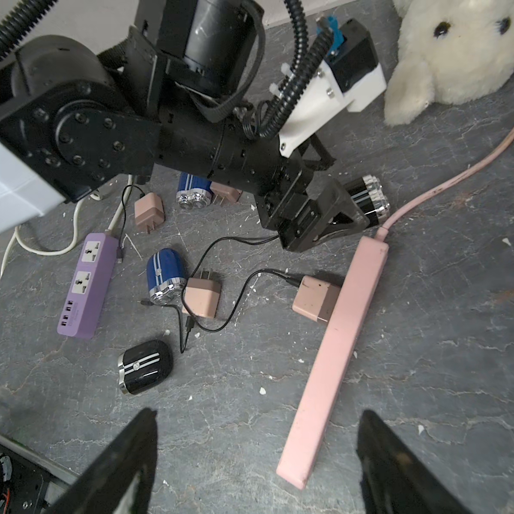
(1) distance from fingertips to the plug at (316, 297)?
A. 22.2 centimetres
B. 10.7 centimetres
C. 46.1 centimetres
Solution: A
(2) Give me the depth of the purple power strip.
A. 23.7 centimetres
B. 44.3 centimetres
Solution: B
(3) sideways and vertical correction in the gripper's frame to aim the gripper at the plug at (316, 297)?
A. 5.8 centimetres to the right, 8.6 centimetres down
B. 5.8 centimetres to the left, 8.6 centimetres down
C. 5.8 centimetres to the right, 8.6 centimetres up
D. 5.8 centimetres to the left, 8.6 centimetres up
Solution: A
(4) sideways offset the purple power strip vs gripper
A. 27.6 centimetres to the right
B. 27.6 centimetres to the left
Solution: B
